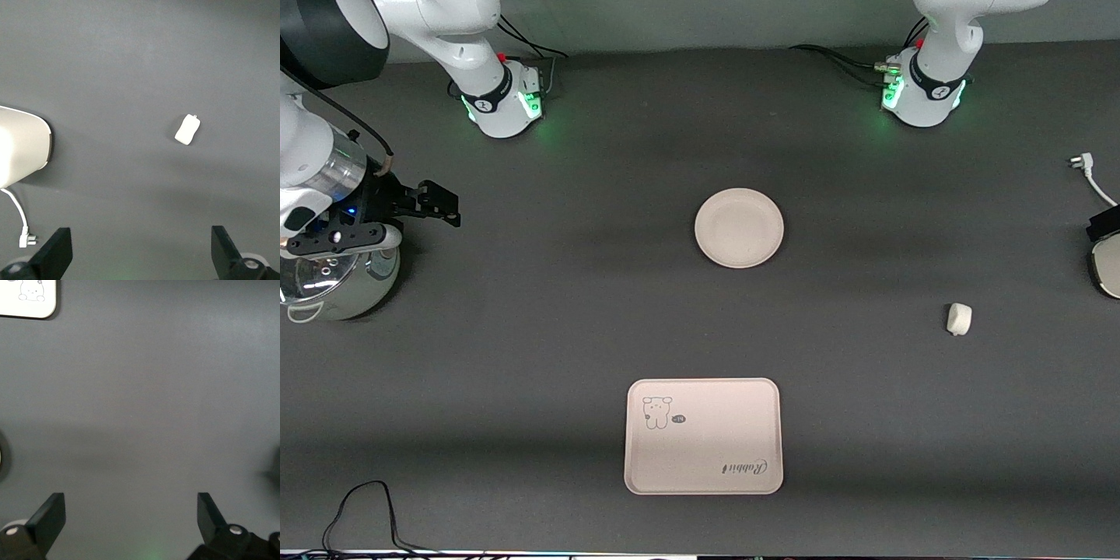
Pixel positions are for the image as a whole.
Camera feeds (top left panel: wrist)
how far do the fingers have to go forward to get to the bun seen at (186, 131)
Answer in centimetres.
36.9 centimetres.
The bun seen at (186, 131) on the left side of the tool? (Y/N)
N.
